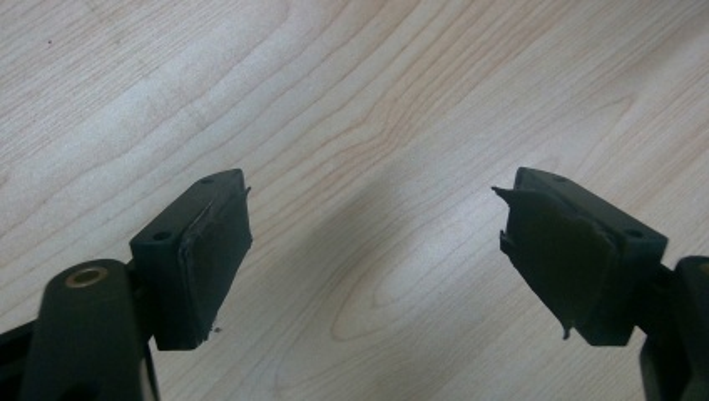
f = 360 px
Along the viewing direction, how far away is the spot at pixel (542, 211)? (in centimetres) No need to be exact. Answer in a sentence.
From the lens, the spot at pixel (542, 211) is about 9 cm away.
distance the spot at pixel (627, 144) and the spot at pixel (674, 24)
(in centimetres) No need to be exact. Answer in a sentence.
Taking depth into account, the spot at pixel (627, 144) and the spot at pixel (674, 24) are 6 cm apart.
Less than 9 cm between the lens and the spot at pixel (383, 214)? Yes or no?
no
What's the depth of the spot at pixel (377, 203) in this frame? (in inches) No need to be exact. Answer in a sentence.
The z-distance from the camera to the spot at pixel (377, 203) is 6 in.
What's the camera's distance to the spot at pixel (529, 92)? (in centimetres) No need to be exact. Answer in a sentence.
Measured from the camera, the spot at pixel (529, 92) is 16 cm away.
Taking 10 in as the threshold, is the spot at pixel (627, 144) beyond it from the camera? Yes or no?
no
